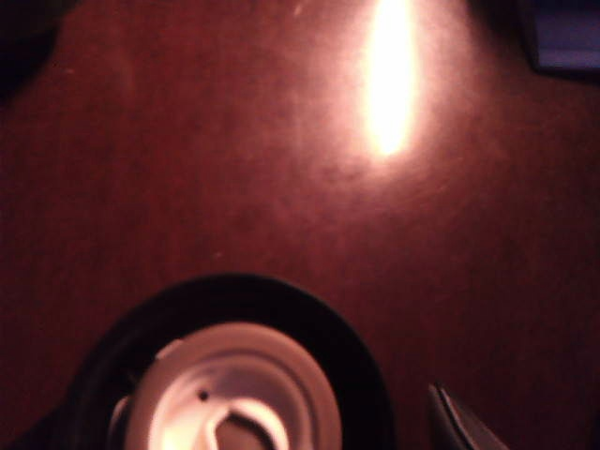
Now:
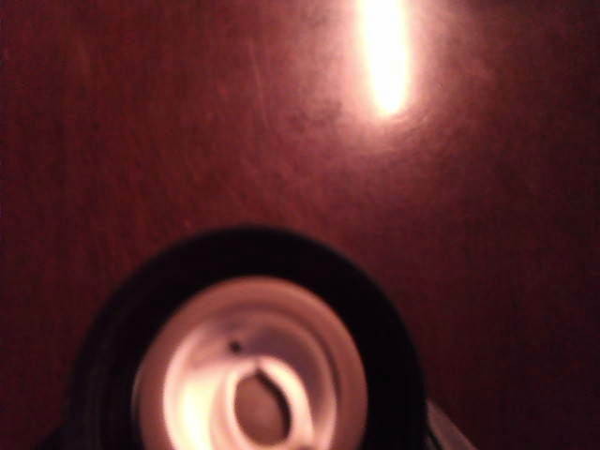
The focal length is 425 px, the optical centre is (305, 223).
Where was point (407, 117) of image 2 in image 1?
[427, 184]
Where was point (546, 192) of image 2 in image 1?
[544, 270]
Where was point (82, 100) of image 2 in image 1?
[136, 125]
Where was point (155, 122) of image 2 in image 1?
[200, 155]
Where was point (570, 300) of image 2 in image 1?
[557, 374]
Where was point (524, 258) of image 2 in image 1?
[520, 329]
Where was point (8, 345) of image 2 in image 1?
[33, 351]
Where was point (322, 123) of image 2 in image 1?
[352, 177]
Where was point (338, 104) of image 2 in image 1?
[368, 162]
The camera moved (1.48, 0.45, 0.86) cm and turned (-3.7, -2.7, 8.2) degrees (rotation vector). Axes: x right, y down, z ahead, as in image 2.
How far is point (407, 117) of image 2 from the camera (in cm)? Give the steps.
In image 1: (427, 184)
Lens distortion: small
Corrected for the turn = (427, 184) rotated by (3.7, 2.7, -8.2) degrees = (441, 136)
Parallax in x = 441 - 407 = 34 px
Pixels from centre = 441 - 305 = 136 px
Depth = (focal length * move right - pixels from centre * move ahead) / parallax = (425 * 1.48 - 136 * 0.86) / 34 = (629 - 116.96) / 34 = 512.04 / 34 = 15.1 cm
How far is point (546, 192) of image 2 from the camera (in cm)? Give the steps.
In image 1: (544, 270)
Lens distortion: small
Corrected for the turn = (544, 270) rotated by (3.7, 2.7, -8.2) degrees = (573, 207)
Parallax in x = 573 - 546 = 27 px
Pixels from centre = 573 - 305 = 268 px
Depth = (focal length * move right - pixels from centre * move ahead) / parallax = (425 * 1.48 - 268 * 0.86) / 27 = (629 - 230.48) / 27 = 398.52 / 27 = 14.8 cm
